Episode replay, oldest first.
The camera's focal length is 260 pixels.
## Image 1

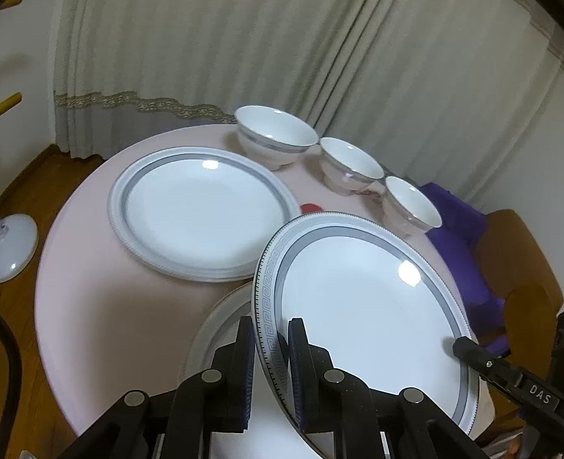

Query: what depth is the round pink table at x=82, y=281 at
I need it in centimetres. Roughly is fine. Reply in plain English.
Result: The round pink table at x=82, y=281 has a depth from the camera of 20 cm.
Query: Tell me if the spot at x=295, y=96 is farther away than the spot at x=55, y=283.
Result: yes
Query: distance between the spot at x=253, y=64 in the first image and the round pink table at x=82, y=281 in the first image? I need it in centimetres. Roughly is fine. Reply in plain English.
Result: The estimated distance from the round pink table at x=82, y=281 in the first image to the spot at x=253, y=64 in the first image is 117 cm.
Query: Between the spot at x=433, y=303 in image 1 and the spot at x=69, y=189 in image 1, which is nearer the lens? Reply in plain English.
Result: Depth-wise, of the spot at x=69, y=189 in image 1 and the spot at x=433, y=303 in image 1, the nearer is the spot at x=433, y=303 in image 1.
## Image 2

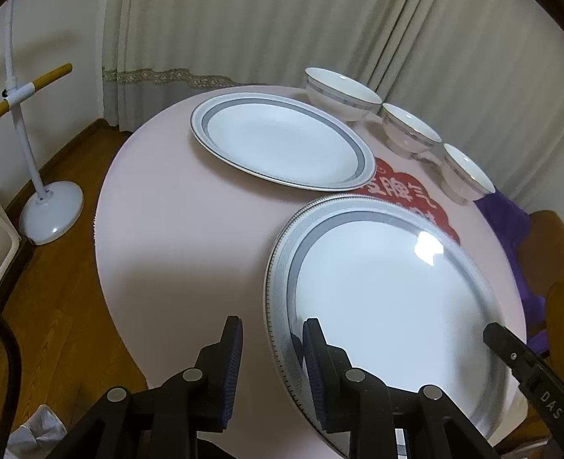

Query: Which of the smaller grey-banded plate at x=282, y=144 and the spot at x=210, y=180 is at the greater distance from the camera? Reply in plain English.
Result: Out of the smaller grey-banded plate at x=282, y=144 and the spot at x=210, y=180, the one further from the camera is the smaller grey-banded plate at x=282, y=144.
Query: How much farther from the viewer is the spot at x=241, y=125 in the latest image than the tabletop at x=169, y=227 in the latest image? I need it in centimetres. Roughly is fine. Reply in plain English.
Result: Compared with the tabletop at x=169, y=227 in the latest image, the spot at x=241, y=125 in the latest image is farther from the lens by 12 cm.
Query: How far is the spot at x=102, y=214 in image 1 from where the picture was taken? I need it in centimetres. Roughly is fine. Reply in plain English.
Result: The spot at x=102, y=214 in image 1 is at a depth of 27 cm.
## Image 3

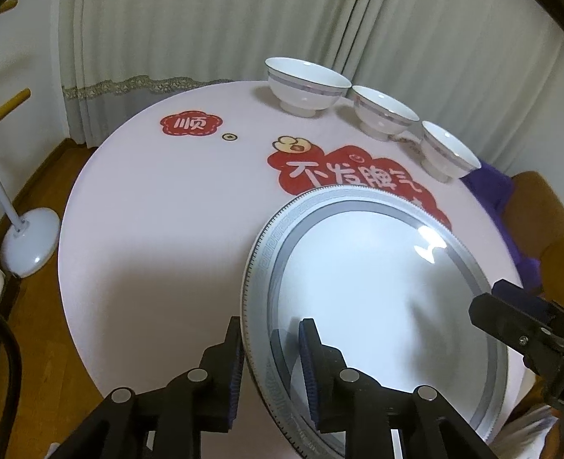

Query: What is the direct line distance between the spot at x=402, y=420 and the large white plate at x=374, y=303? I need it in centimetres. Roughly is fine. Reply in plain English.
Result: The segment joining the spot at x=402, y=420 and the large white plate at x=374, y=303 has a length of 12 cm.
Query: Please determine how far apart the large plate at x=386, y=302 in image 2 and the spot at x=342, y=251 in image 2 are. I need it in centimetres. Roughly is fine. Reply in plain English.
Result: A straight line from the large plate at x=386, y=302 in image 2 to the spot at x=342, y=251 in image 2 would be 5 cm long.
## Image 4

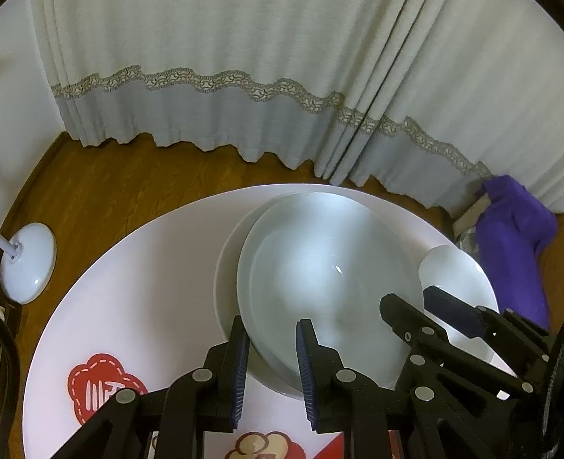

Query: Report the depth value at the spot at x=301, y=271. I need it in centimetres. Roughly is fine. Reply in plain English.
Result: The spot at x=301, y=271 has a depth from the camera of 16 cm.
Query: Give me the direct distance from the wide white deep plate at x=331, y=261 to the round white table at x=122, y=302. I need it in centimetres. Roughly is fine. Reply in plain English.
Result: The actual distance between the wide white deep plate at x=331, y=261 and the round white table at x=122, y=302 is close to 16 cm.
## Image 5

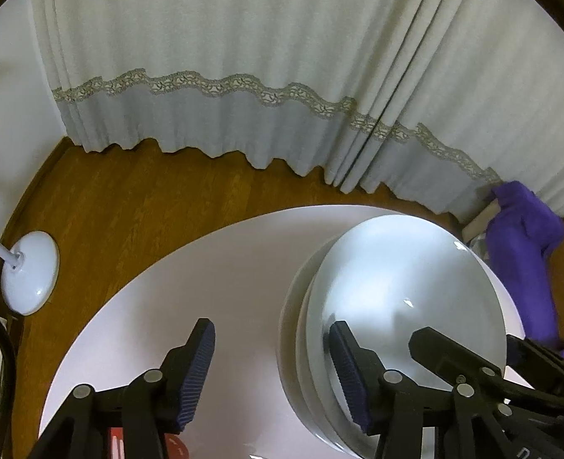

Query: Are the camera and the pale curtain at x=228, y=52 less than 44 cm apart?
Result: no
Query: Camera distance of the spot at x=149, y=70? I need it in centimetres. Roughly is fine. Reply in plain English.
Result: Seen from the camera, the spot at x=149, y=70 lies at a depth of 67 cm.
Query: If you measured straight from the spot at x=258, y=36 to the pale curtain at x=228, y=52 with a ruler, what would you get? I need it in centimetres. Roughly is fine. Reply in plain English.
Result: Taking depth into account, the spot at x=258, y=36 and the pale curtain at x=228, y=52 are 11 cm apart.
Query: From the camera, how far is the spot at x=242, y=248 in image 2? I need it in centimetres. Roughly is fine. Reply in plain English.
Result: Looking through the camera, the spot at x=242, y=248 in image 2 is about 21 cm away.
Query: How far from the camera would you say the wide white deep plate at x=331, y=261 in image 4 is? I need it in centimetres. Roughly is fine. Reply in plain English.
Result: The distance from the camera to the wide white deep plate at x=331, y=261 in image 4 is 17 cm.
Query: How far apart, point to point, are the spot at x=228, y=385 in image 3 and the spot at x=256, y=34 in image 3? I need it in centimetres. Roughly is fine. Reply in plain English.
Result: The distance separating the spot at x=228, y=385 in image 3 and the spot at x=256, y=34 in image 3 is roughly 124 cm.
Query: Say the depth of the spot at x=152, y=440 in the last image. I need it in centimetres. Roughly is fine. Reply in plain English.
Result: The distance from the camera to the spot at x=152, y=440 in the last image comes out to 4 cm.
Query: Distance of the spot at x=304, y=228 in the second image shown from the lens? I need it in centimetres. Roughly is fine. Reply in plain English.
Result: The spot at x=304, y=228 in the second image shown lies at roughly 17 cm from the camera.
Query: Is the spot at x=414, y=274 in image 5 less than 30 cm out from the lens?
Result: yes
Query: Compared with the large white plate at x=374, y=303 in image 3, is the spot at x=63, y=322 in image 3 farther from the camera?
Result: yes
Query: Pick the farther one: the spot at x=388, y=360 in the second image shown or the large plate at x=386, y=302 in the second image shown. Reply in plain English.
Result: Between the spot at x=388, y=360 in the second image shown and the large plate at x=386, y=302 in the second image shown, the object deeper in the scene is the large plate at x=386, y=302 in the second image shown.
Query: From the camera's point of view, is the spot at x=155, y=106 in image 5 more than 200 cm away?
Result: no
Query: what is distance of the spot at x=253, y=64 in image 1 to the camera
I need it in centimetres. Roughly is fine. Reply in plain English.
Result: Looking through the camera, the spot at x=253, y=64 in image 1 is about 103 cm away.
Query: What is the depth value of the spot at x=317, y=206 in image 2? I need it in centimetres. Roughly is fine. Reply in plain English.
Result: The estimated depth of the spot at x=317, y=206 in image 2 from the camera is 19 cm.
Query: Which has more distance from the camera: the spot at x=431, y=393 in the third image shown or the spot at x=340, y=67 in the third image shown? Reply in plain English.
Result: Between the spot at x=340, y=67 in the third image shown and the spot at x=431, y=393 in the third image shown, the one lying at greater depth is the spot at x=340, y=67 in the third image shown.
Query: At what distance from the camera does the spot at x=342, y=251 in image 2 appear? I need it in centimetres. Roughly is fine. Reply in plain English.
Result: The spot at x=342, y=251 in image 2 has a depth from the camera of 18 cm.
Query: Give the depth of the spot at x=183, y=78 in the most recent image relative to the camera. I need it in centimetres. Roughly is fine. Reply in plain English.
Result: From the lens, the spot at x=183, y=78 in the most recent image is about 71 cm away.
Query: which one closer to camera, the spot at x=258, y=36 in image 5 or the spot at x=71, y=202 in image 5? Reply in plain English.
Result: Measured from the camera, the closer of the spot at x=258, y=36 in image 5 and the spot at x=71, y=202 in image 5 is the spot at x=258, y=36 in image 5.
